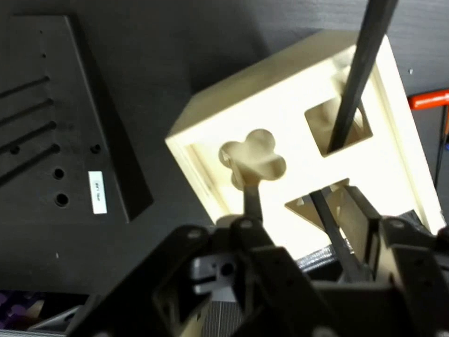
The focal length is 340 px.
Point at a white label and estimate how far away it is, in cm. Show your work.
Location: (96, 176)
Edges: (95, 171), (100, 213)
Apparent span = √((100 − 95)² + (213 − 171)²) = 42 px
True span ≈ 4.1 cm
Distance from the camera = focal length × true span ÷ apparent span = 340 × 4.1 ÷ 42 = 33.2 cm
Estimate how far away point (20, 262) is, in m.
0.42
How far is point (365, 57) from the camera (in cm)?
16.5
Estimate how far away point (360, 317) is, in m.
0.09
